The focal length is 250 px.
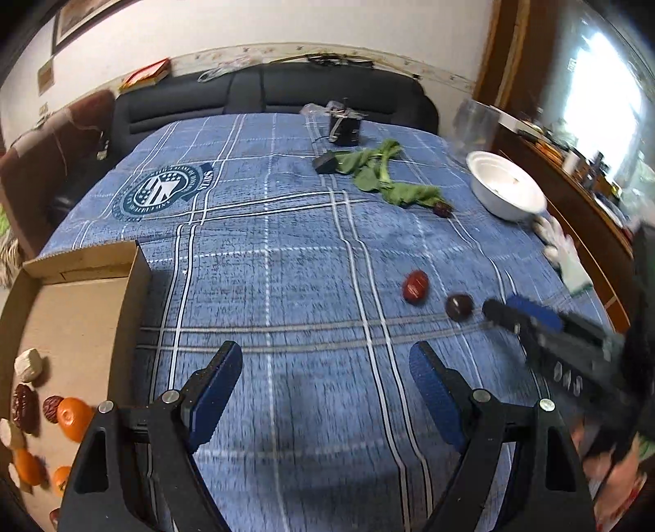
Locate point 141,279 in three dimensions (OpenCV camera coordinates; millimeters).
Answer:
(-149, 3, 164)

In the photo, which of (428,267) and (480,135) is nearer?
(428,267)

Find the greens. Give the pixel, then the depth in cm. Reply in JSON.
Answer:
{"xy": [381, 176], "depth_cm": 32.7}

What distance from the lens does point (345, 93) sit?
0.959 meters

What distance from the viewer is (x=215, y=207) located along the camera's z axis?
0.825 ft

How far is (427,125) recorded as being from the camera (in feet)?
3.424

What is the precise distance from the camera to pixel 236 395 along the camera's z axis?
0.458 ft

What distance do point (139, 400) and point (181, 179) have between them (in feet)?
0.951

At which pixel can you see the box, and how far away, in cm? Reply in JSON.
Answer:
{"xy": [134, 278], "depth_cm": 15.1}

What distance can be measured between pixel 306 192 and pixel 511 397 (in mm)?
294

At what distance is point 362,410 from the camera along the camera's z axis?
14.3cm

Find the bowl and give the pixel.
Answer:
(505,192)

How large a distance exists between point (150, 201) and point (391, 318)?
1.032 feet

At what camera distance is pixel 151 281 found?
18.5 cm

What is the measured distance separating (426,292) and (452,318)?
35 millimetres

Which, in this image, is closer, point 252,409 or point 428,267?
point 252,409

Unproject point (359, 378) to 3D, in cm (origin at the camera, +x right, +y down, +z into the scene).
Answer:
(2.2, 6.9, 15.8)

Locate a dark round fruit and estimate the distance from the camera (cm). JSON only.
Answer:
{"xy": [459, 306], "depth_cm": 18.8}

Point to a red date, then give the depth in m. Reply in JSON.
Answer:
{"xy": [415, 286], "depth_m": 0.192}

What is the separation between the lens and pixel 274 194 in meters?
0.272

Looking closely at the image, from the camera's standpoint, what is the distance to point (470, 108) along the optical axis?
33.1 centimetres

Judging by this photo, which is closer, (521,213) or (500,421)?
(500,421)
